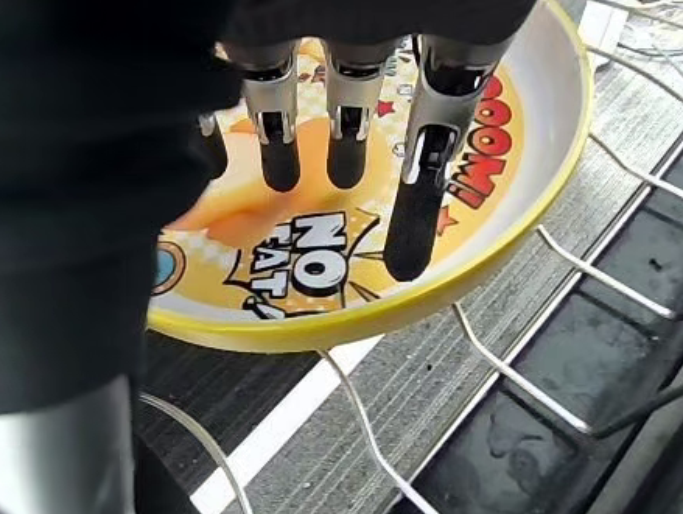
The depth of the spot at 112,466 is 68 millimetres.
The image puts the spot at 456,243 at a depth of 153 millimetres.
Measured from the camera, the spot at 252,330 is 126 millimetres away.
Looking through the camera, the spot at 207,301 is about 145 millimetres away.
As for the spot at 49,497 and the spot at 428,92, the farther away is the spot at 428,92.
The z-distance from the camera to the spot at 31,455 is 59 millimetres.
